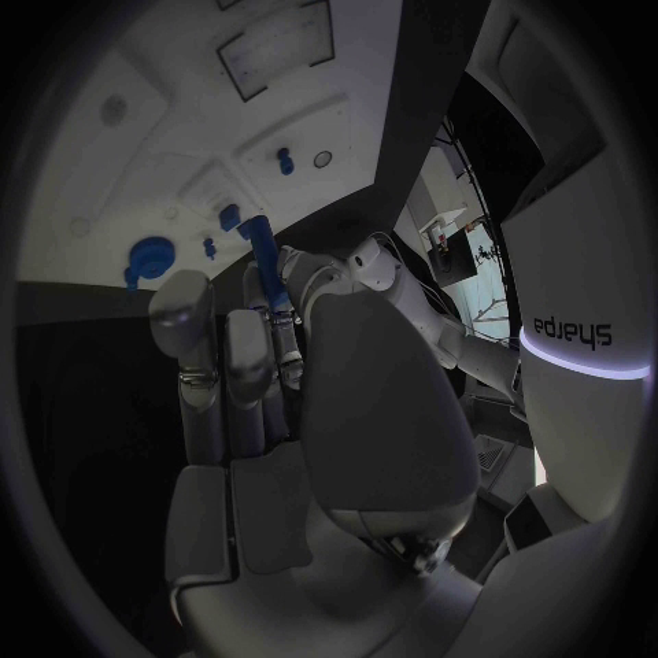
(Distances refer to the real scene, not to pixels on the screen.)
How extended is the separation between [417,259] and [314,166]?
1.44 meters

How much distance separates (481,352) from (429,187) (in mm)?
1355

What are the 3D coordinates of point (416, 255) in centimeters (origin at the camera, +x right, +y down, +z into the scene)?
(74.9, -48.0, 136.7)

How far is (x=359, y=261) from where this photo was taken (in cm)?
34.8

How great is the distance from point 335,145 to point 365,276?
8.53 inches

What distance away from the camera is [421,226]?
1.41 meters

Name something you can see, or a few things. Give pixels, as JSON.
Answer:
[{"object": "blue peg", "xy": [265, 259]}]

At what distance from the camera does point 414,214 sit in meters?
1.41

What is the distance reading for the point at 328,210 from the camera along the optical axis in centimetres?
30.2

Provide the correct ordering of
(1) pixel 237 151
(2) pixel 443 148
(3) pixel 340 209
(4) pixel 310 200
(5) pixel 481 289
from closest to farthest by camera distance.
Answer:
(1) pixel 237 151 → (4) pixel 310 200 → (3) pixel 340 209 → (2) pixel 443 148 → (5) pixel 481 289

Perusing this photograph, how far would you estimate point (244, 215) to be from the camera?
0.693 ft

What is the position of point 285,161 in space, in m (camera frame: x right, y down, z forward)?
(-0.037, -0.128, 0.147)

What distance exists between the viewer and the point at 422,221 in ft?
4.51

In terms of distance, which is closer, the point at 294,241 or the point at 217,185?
the point at 217,185

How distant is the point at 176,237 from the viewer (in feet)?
0.58

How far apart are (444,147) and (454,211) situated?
67.7 cm

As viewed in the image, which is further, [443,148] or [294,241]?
[443,148]

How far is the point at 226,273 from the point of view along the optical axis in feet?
1.09
